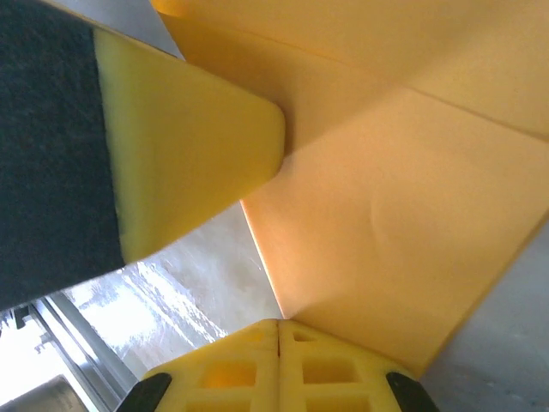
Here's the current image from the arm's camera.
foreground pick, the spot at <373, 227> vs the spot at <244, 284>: The spot at <373, 227>.
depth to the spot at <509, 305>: 5.8 centimetres.
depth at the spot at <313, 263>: 8.2 centimetres.
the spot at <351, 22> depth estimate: 6.3 centimetres.
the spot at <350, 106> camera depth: 6.7 centimetres.
